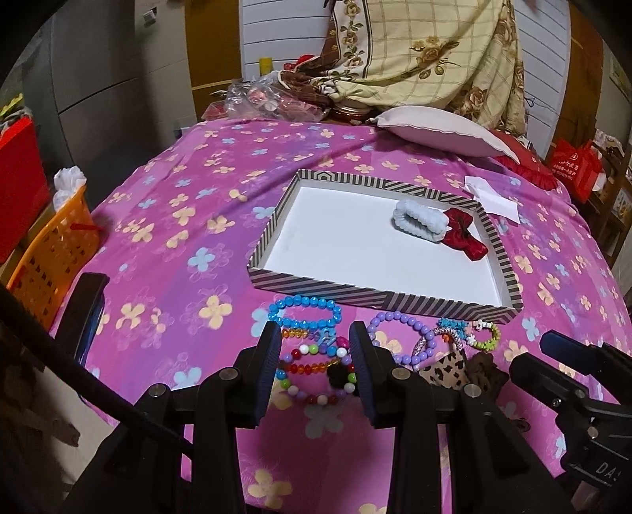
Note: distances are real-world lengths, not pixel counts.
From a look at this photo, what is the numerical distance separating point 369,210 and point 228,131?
0.543 meters

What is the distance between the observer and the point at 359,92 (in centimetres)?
73.1

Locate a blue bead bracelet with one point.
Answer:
[304,312]

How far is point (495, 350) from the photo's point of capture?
0.219 metres

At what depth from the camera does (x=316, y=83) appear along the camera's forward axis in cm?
78.2

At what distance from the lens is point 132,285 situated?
0.271 meters

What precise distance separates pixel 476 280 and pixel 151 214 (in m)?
0.561

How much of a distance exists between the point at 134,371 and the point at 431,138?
734 mm

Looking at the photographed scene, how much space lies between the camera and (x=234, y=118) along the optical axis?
729mm

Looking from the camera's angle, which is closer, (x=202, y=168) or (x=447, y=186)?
(x=447, y=186)

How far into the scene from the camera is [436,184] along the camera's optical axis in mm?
457

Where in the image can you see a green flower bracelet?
[483, 336]

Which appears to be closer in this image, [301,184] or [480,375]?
[480,375]

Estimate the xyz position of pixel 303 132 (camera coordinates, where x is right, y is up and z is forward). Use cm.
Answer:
(-3.9, 39.3, 64.0)

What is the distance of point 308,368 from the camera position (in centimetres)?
21.2

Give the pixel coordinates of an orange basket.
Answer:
(54, 253)

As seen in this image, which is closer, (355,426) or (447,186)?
(355,426)

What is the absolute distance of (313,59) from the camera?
746 mm

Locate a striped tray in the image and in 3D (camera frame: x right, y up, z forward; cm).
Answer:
(357, 296), at (4.2, -3.1, 24.4)

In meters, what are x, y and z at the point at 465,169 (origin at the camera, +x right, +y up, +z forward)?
(0.388, 0.251, 0.513)

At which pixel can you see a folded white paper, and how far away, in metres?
(491,197), 0.404 metres

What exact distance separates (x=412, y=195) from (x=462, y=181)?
0.224 meters

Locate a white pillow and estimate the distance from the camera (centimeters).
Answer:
[442,131], 47.0 centimeters
